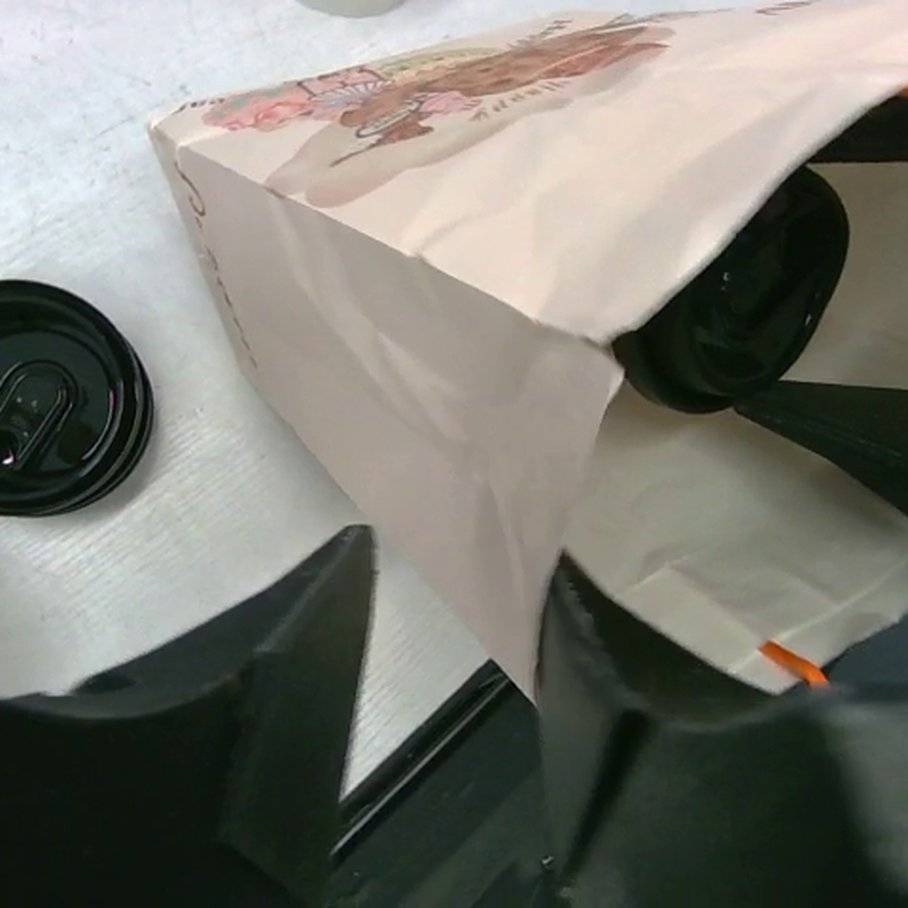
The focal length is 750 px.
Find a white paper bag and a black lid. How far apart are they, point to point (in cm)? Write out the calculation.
White paper bag: pixel (430, 231), depth ≈ 11.8 cm
Black lid: pixel (17, 407), depth ≈ 29.2 cm
Difference in the image plane ≈ 17.4 cm
Depth difference = 29.2 − 11.8 = 17.4 cm
Distance = √(difference in the image plane² + depth difference²) = √(17.4² + 17.4²) = 24.6 cm
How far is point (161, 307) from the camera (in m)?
0.345
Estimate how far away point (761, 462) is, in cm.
25.3
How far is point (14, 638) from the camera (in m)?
0.310
